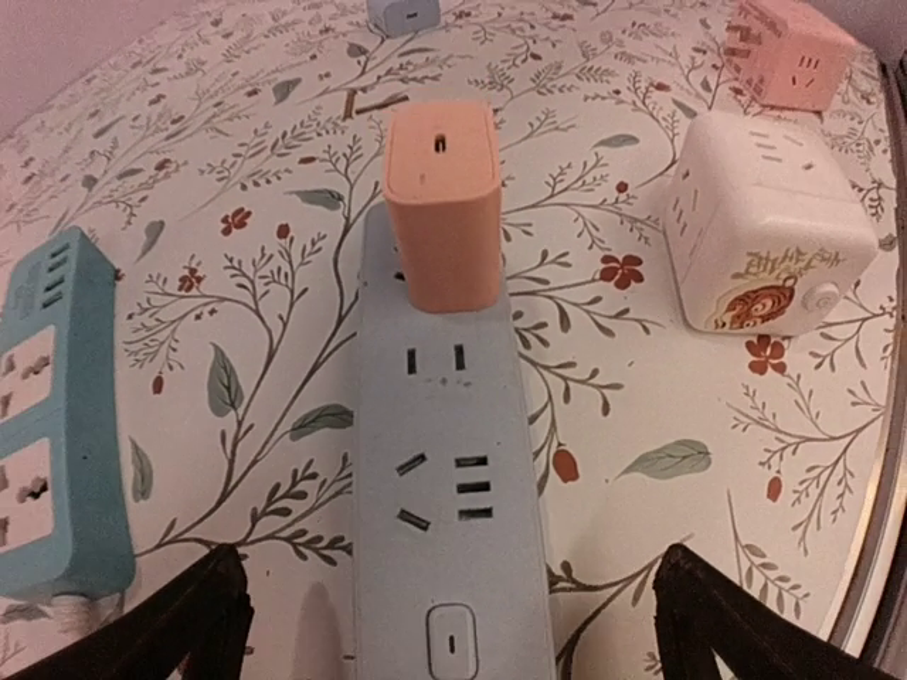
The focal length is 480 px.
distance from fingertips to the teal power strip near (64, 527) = 12 cm
